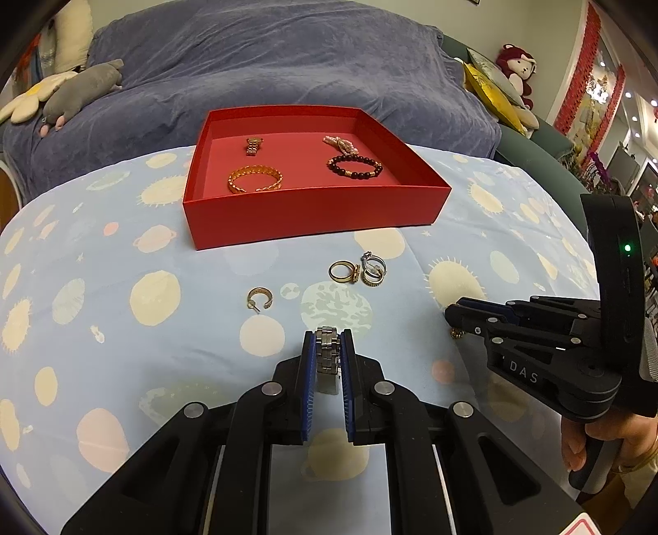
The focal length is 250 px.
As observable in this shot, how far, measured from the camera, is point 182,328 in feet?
0.49

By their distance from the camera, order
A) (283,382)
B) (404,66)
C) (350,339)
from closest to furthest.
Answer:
1. (283,382)
2. (350,339)
3. (404,66)

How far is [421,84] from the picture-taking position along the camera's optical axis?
2.962 feet

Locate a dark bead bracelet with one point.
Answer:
(355, 167)

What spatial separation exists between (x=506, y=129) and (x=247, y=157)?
1.42m

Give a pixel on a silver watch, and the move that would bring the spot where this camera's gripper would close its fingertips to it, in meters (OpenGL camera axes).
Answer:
(327, 358), offset (-0.001, -0.006, 0.008)

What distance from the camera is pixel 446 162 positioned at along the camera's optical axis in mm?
404

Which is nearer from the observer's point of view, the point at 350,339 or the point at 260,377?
the point at 350,339

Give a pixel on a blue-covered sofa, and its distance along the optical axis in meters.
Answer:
[267, 62], 0.754 meters

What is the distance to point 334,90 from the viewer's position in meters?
0.68

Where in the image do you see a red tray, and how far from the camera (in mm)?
(313, 208), 195 mm

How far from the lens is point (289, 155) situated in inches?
12.03

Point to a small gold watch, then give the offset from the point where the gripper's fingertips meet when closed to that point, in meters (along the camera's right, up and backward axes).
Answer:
(254, 145), offset (-0.099, 0.206, -0.161)

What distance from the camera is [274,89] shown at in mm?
619

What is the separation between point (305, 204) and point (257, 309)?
0.09 m

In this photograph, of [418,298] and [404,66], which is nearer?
[418,298]

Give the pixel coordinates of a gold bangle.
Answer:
(255, 181)

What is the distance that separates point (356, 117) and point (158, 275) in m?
0.37

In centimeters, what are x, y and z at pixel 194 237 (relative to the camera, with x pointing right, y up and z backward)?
(-10.6, 3.1, -17.8)

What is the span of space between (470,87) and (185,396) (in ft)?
5.79

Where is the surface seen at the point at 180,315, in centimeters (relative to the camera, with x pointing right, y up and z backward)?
(-10.4, -2.7, -15.4)

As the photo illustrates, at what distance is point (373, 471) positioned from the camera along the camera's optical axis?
0.376 feet

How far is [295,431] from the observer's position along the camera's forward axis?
0.215 ft
